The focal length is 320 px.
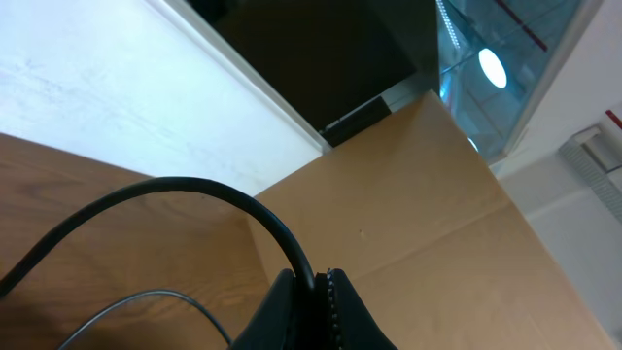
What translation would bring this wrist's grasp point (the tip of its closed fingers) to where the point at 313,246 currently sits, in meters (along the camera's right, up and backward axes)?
(0.002, -0.200, -0.949)

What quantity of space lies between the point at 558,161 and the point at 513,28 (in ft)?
6.518

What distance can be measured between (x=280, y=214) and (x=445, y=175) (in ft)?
1.832

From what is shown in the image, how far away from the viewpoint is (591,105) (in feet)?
6.609

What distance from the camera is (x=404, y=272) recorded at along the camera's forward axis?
0.921 meters

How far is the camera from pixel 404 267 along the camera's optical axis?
3.033 ft

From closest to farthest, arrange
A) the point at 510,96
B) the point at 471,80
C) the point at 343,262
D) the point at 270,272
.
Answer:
the point at 343,262 → the point at 270,272 → the point at 510,96 → the point at 471,80

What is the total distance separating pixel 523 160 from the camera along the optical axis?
289.5cm

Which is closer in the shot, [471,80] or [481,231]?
[481,231]

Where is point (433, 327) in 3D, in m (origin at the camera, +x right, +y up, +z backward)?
(0.332, -0.416, -0.861)

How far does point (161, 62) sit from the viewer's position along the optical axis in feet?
1.782

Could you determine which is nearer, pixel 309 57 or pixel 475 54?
pixel 309 57

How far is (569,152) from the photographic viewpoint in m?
3.142

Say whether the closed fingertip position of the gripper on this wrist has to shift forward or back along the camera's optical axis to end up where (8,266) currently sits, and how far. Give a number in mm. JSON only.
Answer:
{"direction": "forward", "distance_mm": 353}

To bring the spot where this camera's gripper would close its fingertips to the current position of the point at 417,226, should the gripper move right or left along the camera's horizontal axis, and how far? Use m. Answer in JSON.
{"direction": "right", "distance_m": 0.311}

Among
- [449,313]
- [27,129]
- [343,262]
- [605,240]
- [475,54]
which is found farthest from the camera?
[605,240]

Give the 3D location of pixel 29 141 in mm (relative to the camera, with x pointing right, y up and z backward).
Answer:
(-514, 62, -566)

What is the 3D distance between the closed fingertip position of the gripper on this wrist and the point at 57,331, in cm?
56.1

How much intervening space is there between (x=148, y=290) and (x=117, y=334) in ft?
0.343

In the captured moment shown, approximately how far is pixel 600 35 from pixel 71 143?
168.3 cm

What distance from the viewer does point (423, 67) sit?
0.990 meters

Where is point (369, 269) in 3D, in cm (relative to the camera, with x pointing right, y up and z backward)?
(17.2, -28.6, -96.0)

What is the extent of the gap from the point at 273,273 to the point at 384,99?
0.699m

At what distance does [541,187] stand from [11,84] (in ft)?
12.947

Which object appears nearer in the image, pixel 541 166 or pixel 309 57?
pixel 309 57

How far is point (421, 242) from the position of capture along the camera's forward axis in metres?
0.923

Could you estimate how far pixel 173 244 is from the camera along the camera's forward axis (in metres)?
0.760
